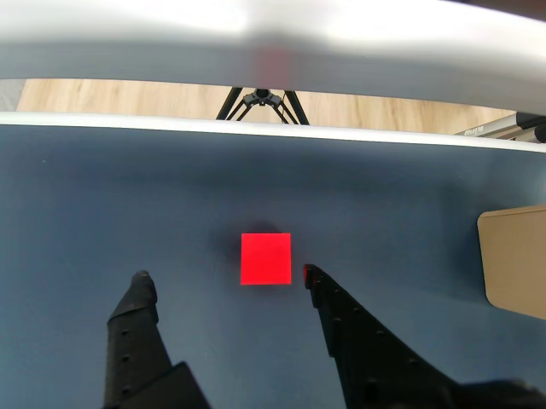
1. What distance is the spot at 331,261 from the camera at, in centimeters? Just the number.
22.0
